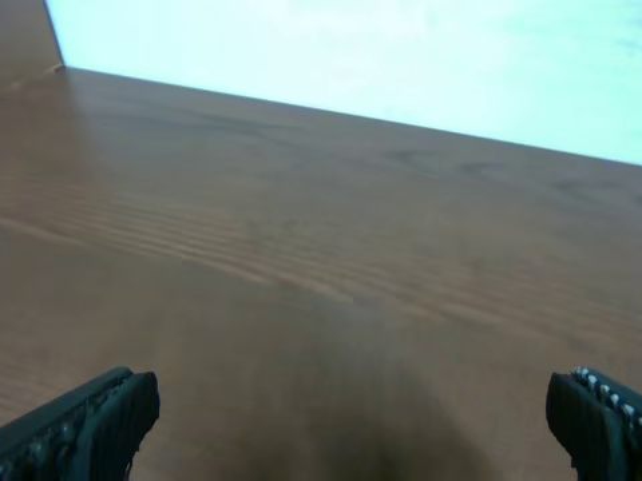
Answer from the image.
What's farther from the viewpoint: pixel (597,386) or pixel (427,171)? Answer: Of pixel (597,386) and pixel (427,171), the one with the larger depth is pixel (427,171).
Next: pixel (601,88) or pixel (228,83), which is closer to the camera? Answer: Comparing pixel (601,88) and pixel (228,83), the smaller distance from the camera belongs to pixel (601,88).
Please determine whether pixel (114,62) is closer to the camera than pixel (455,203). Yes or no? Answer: No
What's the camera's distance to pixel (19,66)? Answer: The range from the camera to pixel (19,66) is 24.4 inches.
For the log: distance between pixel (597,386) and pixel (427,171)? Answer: Taking depth into account, pixel (597,386) and pixel (427,171) are 17.1 inches apart.
